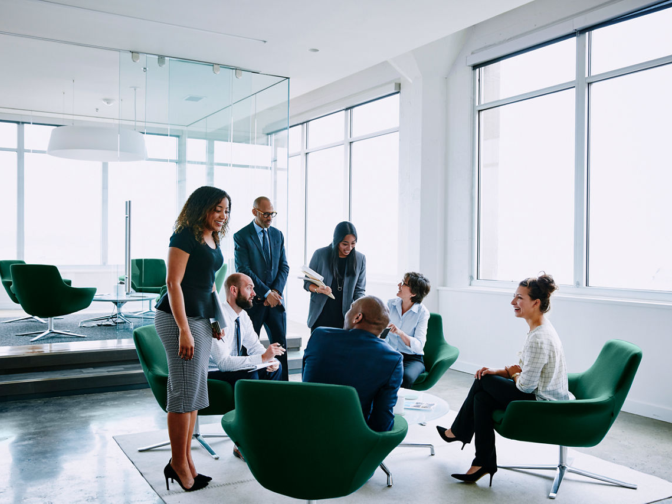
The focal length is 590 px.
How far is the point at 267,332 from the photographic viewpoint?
467 centimetres

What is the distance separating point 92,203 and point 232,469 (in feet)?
27.8

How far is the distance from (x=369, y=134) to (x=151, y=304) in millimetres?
4292

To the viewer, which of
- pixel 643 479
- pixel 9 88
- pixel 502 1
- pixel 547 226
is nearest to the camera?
pixel 643 479

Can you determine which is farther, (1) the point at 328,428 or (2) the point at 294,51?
(2) the point at 294,51

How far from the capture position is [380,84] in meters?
7.52

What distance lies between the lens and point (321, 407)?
2.09 metres

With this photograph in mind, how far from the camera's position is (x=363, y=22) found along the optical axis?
5.08 metres

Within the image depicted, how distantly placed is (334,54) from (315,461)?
475 cm

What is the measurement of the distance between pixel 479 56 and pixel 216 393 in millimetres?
4642

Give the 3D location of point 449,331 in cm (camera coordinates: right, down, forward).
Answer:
(125, 87, 652)

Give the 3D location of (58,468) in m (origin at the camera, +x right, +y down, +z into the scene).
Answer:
(-1.59, 1.24, 3.36)

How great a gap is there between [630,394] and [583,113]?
2460 millimetres

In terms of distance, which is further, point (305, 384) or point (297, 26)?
point (297, 26)

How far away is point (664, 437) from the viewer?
13.7 ft

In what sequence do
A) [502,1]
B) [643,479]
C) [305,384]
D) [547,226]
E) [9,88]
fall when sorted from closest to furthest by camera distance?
[305,384], [643,479], [502,1], [547,226], [9,88]

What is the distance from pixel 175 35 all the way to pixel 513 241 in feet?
12.7

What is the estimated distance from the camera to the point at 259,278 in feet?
15.0

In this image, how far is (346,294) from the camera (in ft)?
15.0

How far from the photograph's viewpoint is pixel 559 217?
18.6 ft

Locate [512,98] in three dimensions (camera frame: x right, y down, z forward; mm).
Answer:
(1786, -1551, 6023)

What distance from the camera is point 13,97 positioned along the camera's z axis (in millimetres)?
8779

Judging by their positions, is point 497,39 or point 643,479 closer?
point 643,479
